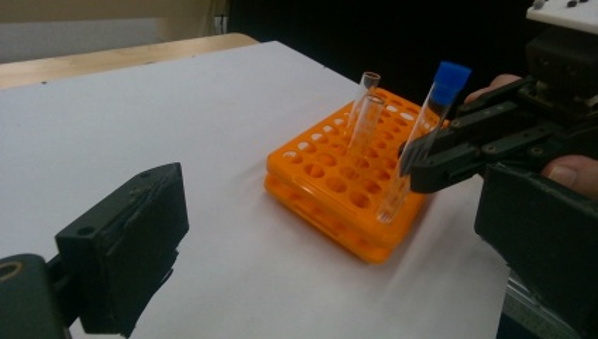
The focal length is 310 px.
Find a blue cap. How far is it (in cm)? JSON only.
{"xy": [452, 75], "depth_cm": 16.3}
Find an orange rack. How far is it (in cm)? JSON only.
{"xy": [329, 189], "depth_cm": 24.3}
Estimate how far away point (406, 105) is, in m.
0.395
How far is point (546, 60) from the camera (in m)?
0.182
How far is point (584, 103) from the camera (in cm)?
17.8
